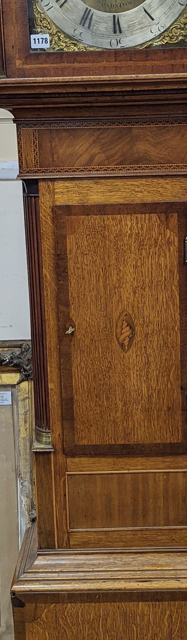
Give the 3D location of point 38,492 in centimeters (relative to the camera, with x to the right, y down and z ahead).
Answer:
(-11, 36, 176)

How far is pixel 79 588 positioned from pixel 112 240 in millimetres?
714

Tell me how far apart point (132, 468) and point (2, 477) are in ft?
2.13

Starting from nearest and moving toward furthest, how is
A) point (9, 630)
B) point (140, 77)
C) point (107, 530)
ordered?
point (140, 77) → point (107, 530) → point (9, 630)

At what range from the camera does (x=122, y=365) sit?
1696 mm

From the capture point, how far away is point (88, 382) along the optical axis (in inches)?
67.3

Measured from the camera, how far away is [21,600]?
1.75 metres

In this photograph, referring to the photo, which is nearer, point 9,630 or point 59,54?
point 59,54

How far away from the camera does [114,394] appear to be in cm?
171

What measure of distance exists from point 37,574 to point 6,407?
61 cm

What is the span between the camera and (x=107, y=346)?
1690 millimetres

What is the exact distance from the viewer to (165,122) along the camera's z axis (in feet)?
5.22

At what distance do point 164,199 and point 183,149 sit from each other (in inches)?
4.1

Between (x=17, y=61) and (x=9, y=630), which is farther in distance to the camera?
(x=9, y=630)

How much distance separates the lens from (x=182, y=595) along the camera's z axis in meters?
1.73

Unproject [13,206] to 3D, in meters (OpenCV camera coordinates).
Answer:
(-0.21, -0.30, 2.19)

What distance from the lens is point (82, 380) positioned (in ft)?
5.61

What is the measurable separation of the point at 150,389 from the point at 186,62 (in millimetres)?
650

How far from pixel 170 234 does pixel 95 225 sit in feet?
0.49

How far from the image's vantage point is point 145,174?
1.61 metres

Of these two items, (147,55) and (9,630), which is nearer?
(147,55)

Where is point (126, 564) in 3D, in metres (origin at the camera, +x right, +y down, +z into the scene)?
(0.07, 0.51, 1.76)

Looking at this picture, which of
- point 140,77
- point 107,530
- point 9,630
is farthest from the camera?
point 9,630
